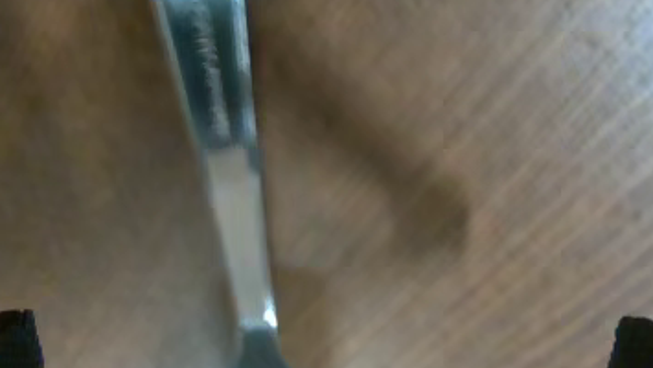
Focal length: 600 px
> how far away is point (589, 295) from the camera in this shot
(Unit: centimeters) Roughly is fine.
approximately 13 cm
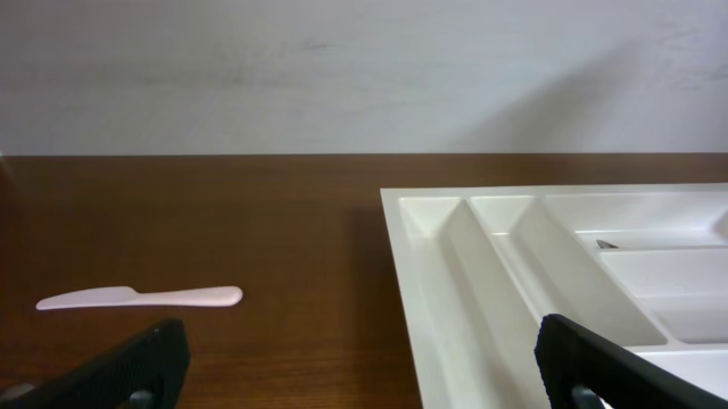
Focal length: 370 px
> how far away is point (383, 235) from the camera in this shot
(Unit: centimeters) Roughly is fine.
approximately 42 cm
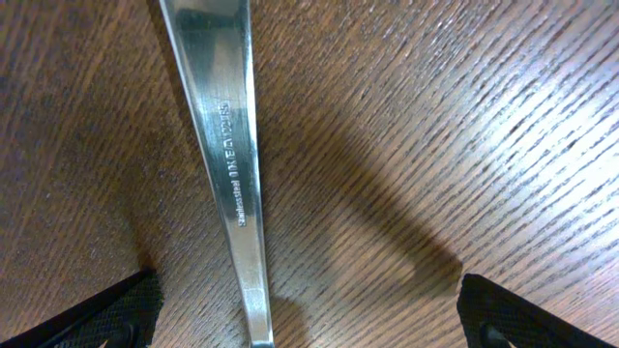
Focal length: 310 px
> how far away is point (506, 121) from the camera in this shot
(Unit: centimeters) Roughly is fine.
approximately 8 cm
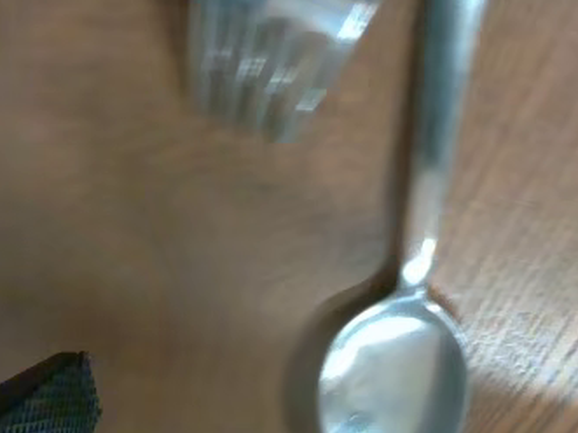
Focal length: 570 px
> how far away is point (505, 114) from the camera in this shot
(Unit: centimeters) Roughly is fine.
approximately 11 cm
